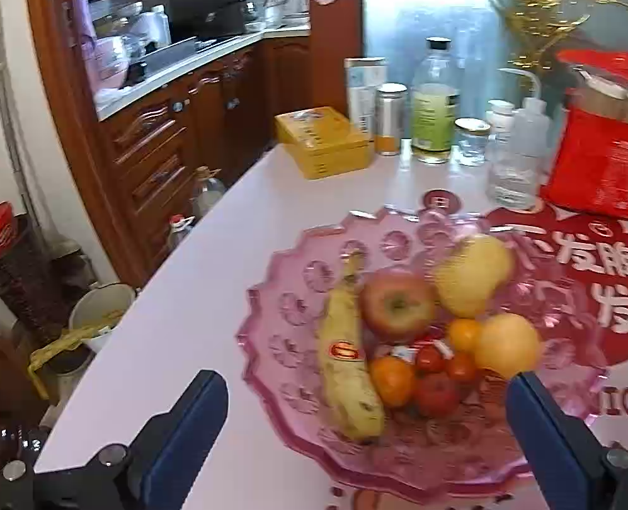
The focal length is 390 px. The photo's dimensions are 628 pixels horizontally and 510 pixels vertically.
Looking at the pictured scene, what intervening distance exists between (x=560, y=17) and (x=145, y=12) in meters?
1.486

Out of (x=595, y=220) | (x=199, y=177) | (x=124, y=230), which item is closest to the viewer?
(x=595, y=220)

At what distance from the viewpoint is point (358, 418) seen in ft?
0.714

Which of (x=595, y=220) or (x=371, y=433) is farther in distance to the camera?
(x=595, y=220)

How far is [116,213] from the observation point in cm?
110.5

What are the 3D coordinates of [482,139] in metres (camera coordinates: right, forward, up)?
(0.255, 0.540, 0.182)

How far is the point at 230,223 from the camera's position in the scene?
0.495 m

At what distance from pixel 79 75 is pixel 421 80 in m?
0.903

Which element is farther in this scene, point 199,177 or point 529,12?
point 199,177

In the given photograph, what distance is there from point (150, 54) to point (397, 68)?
41.68 inches

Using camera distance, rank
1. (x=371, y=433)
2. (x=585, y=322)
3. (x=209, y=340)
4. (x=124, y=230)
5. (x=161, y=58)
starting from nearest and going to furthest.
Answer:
(x=371, y=433) → (x=585, y=322) → (x=209, y=340) → (x=124, y=230) → (x=161, y=58)

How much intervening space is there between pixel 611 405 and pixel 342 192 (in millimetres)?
418

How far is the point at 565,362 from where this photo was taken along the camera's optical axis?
23.6 centimetres

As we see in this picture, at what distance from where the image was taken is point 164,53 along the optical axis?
128.2cm

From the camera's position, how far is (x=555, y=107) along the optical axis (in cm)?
50.9

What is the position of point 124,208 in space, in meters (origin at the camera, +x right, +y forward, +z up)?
(-0.612, 1.137, 0.154)

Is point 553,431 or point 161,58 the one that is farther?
point 161,58

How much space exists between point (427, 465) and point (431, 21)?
2.100ft

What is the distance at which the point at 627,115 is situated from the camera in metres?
0.355

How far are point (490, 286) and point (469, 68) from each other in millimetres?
466

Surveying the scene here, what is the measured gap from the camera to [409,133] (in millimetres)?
580

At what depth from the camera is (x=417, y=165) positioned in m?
0.578

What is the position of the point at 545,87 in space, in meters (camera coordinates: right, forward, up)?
(0.379, 0.524, 0.290)
